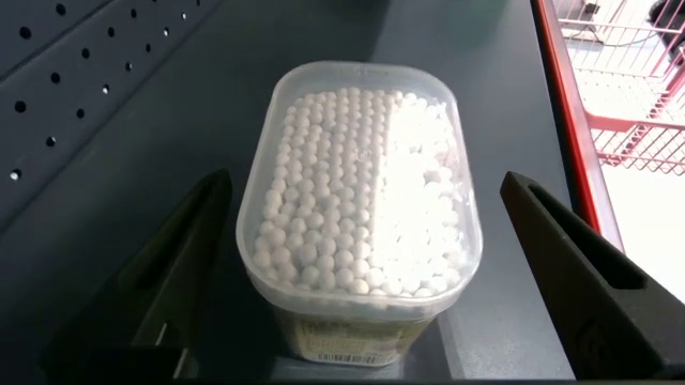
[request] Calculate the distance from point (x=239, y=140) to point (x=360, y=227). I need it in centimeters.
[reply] 15.3 centimeters
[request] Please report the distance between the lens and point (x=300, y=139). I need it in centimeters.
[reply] 10.3 centimeters
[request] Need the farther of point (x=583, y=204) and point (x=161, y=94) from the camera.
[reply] Point (x=161, y=94)
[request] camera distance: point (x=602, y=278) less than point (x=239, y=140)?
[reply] Yes
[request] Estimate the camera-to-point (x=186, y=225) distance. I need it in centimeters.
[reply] 9.7 centimeters
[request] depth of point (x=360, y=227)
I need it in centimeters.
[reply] 8.9 centimeters
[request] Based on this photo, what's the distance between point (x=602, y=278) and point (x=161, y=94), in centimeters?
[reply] 26.4 centimeters
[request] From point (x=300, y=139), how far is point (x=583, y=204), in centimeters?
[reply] 17.0 centimeters
